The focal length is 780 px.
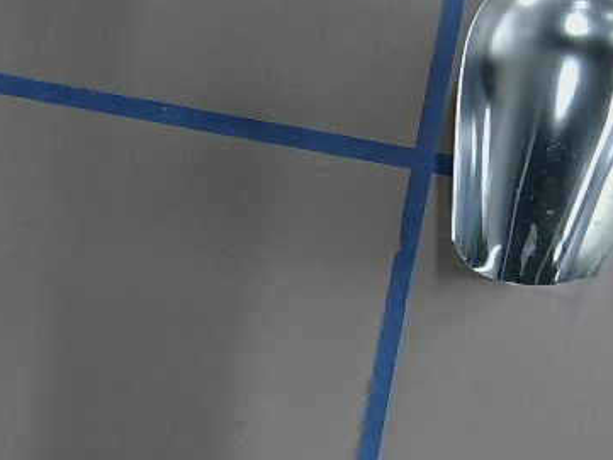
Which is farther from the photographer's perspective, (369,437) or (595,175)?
(369,437)

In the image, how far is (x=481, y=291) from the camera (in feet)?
1.219

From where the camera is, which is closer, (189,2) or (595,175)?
(595,175)

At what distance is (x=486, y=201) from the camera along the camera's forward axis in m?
0.356

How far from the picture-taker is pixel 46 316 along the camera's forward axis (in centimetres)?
37.2

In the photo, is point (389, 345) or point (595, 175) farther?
point (389, 345)

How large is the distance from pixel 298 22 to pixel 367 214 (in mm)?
98

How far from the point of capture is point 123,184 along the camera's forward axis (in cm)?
37.4

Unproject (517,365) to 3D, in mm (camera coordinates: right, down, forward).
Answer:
(99, 64, 370)

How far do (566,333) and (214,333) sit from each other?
165 mm

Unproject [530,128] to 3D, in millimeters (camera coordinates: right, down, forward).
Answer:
(99, -45, 348)

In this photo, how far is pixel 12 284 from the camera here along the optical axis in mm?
372

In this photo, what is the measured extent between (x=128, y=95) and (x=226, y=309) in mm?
113

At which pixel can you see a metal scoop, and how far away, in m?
[571, 117], 0.344 m

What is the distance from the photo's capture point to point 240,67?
377mm

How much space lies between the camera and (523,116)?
0.348m

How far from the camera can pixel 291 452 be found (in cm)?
36.9

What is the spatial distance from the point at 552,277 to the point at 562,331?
0.034 m
